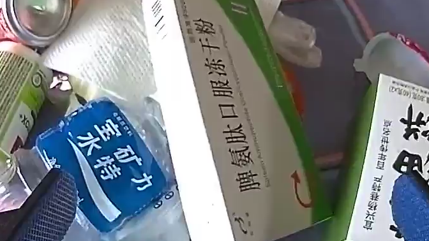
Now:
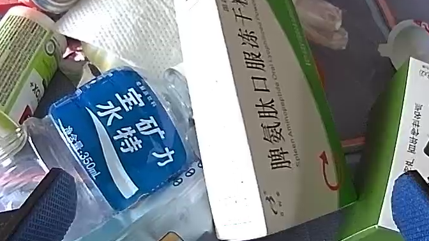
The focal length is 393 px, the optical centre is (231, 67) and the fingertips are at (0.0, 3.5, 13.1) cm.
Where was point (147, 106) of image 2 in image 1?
[123, 136]
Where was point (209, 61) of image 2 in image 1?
[178, 92]
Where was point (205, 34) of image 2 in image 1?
[174, 65]
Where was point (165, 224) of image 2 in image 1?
out of view
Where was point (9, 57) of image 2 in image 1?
out of view
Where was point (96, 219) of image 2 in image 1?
out of view
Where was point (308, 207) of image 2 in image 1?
[279, 225]
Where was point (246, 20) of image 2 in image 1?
[213, 49]
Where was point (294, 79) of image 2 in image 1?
[264, 102]
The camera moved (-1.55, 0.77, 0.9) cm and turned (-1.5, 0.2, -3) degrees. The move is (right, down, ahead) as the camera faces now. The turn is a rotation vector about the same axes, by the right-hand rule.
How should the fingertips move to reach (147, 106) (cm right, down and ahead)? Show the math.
Match in image 1: (123, 136)
Lens distortion: too large to triangulate
Depth ≈ 17.2 cm
Right of the camera ≈ -3.8 cm
Down from the camera ≈ 1.8 cm
Offset = (right, down, depth) - fingertips = (-3.8, 1.8, 17.2) - (0.0, 3.5, 13.1) = (-3.8, -1.7, 4.1) cm
If I closed now, would that point be between the fingertips? no
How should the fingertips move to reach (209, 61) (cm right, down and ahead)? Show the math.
Match in image 1: (178, 92)
Lens distortion: small
With the camera's turn undone = (178, 92) rotated by (1.5, -0.2, 3) degrees = (176, 79)
Shift in x = 176 - 209 = -33 px
Pixels from centre = 176 - 231 = -55 px
Depth = (focal length * move right - pixels from centre * move ahead) / shift = (393 * (-1.55) - (-55) * 0.9) / (-33) = (-609.15 - (-49.5)) / (-33) = -559.65 / (-33) = 17.0 cm
Right of the camera = (x - centre x) * depth / focal length = (209 - 231) * 17.0 / 393 = -1.0 cm
Down from the camera = (y - centre y) * depth / focal length = (61 - 67) * 17.0 / 393 = -0.3 cm
Offset = (right, down, depth) - fingertips = (-1.0, -0.3, 17.0) - (0.0, 3.5, 13.1) = (-1.0, -3.8, 3.9) cm
If I closed now, would that point be between the fingertips? no
